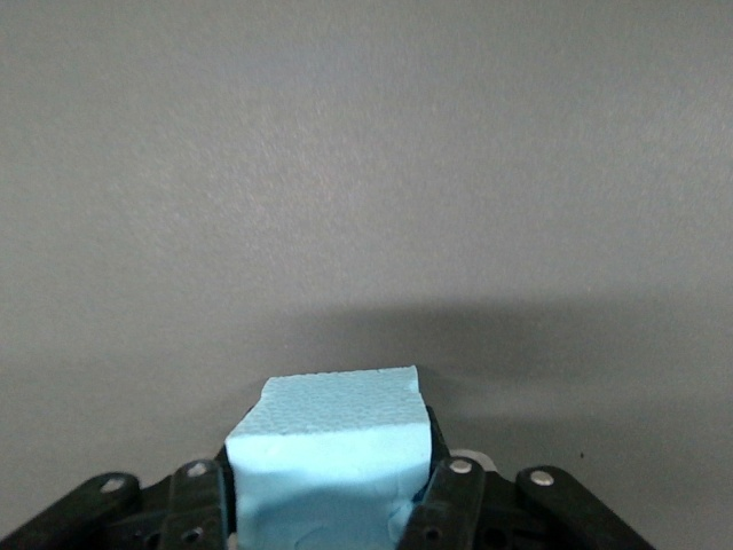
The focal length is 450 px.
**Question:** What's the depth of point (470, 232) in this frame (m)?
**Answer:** about 0.172 m

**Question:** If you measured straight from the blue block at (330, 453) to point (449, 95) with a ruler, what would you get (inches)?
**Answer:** about 5.3 in

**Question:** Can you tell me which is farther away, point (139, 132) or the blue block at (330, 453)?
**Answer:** point (139, 132)

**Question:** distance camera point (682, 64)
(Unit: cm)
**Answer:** about 16.8 cm

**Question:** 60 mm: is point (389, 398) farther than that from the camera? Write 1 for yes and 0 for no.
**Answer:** 1

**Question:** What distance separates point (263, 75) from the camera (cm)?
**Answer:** about 17.2 cm

